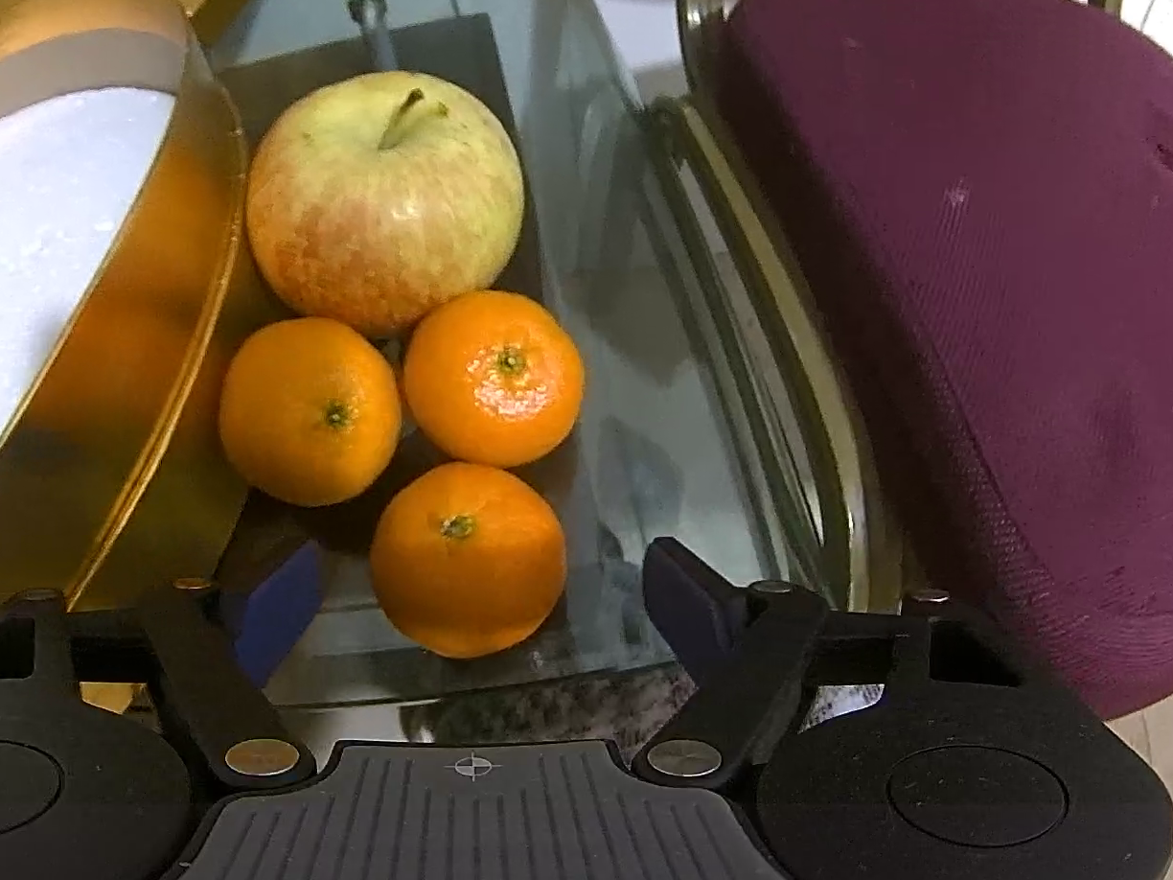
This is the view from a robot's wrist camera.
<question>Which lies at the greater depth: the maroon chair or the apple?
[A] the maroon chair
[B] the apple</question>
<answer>[A] the maroon chair</answer>
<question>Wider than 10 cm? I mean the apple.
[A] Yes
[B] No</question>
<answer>[B] No</answer>
